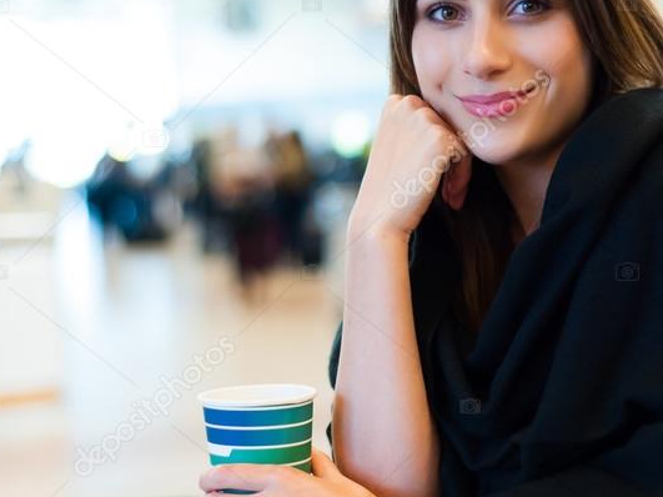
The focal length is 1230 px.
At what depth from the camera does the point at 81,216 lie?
24.6 m

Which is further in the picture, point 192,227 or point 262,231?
point 192,227

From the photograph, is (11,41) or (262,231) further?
(11,41)

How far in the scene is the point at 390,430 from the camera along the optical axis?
143cm

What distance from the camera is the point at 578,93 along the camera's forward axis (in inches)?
55.9

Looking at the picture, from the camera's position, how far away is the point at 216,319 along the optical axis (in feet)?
30.9

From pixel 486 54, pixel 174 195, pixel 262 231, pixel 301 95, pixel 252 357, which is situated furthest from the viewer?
pixel 301 95

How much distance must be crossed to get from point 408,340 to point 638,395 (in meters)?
0.36

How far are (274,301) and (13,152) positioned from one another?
10.4 metres

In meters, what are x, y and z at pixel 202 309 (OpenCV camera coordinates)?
(-1.04, 0.49, 10.15)

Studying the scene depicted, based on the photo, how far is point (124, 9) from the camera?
24.9m

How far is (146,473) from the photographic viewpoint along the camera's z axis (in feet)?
15.5

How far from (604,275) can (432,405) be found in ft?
1.04

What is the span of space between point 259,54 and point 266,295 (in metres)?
15.8

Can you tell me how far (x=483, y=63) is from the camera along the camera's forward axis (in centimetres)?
137

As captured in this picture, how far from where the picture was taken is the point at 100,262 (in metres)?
16.4

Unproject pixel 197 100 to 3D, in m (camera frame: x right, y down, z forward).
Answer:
(-2.83, -3.15, 26.33)

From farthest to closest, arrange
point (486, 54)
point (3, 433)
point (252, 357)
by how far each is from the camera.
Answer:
1. point (252, 357)
2. point (3, 433)
3. point (486, 54)

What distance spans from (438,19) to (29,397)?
17.8ft

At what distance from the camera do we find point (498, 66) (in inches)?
54.3

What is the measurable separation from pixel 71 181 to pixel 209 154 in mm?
7398

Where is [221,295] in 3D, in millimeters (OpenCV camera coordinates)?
(-997, 425, 11340)

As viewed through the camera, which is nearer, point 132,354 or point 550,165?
point 550,165
